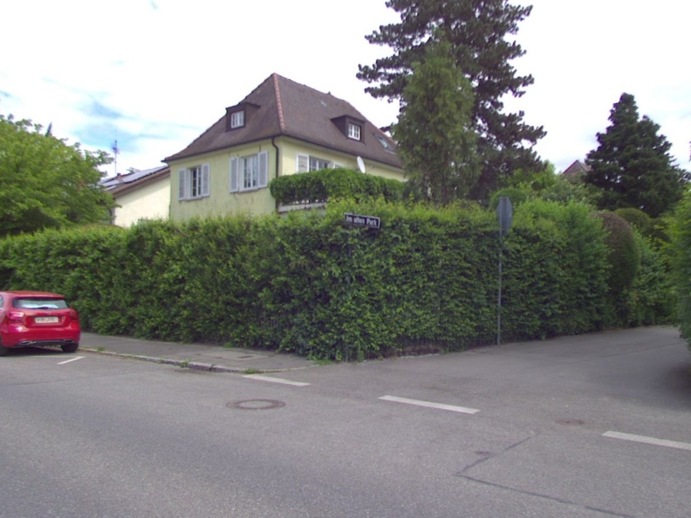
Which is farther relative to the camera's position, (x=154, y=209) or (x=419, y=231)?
(x=154, y=209)

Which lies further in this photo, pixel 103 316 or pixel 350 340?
pixel 103 316

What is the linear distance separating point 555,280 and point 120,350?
11007 millimetres

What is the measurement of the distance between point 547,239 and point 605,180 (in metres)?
28.6

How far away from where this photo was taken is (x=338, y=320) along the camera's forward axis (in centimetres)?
1120

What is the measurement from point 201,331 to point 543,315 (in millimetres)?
8564

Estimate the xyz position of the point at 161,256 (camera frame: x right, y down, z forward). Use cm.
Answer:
(-488, -5, 1520)

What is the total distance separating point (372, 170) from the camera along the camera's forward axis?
27997 millimetres

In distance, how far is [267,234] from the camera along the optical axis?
12.6 metres

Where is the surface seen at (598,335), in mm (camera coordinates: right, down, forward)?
(7015, 2071, 15799)

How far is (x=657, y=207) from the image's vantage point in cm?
3726

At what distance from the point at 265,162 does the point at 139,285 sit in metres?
9.36

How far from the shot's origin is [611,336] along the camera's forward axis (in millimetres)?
15632

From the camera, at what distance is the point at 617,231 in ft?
56.1

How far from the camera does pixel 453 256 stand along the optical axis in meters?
12.6

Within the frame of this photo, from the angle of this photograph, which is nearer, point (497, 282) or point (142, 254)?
point (497, 282)

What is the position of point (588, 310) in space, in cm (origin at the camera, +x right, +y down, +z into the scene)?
(691, 144, 1627)

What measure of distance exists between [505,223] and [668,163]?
101 ft

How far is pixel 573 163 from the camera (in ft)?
163

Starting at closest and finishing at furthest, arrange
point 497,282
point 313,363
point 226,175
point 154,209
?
point 313,363 < point 497,282 < point 226,175 < point 154,209

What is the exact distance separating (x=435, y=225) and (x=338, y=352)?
354cm

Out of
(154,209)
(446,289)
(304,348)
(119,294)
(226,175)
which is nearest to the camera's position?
(304,348)

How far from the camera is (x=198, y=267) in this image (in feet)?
46.4
